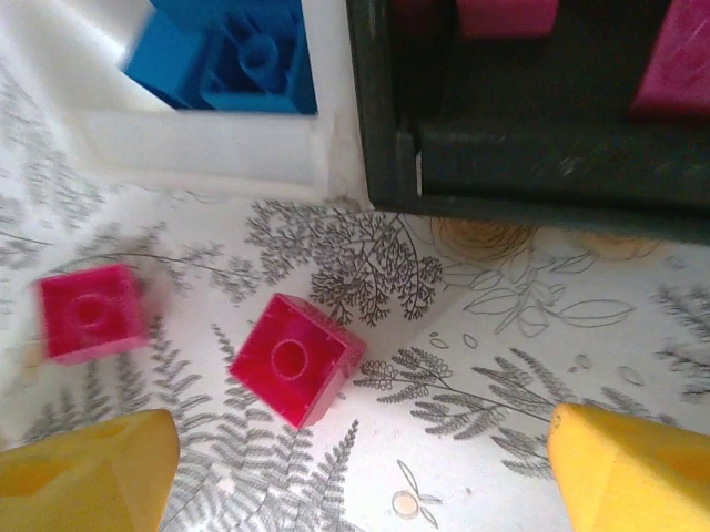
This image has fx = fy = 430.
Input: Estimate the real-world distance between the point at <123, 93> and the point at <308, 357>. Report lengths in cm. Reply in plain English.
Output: The estimated distance from the point at <308, 357> to the point at <123, 93> is 13.0 cm.
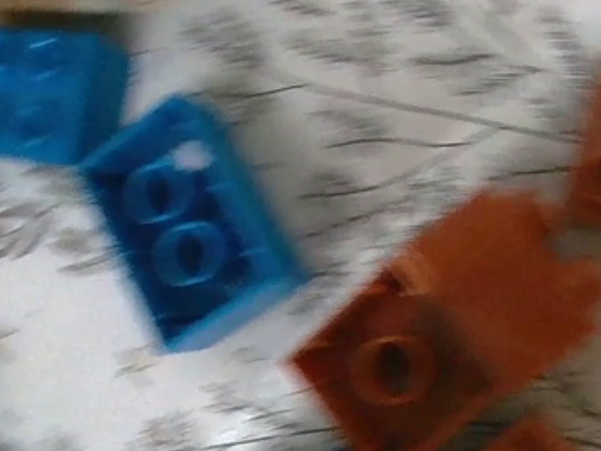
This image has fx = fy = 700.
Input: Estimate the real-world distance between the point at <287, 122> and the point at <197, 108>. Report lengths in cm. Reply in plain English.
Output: The estimated distance from the point at <197, 108> to the point at <287, 122> is 2.3 cm.
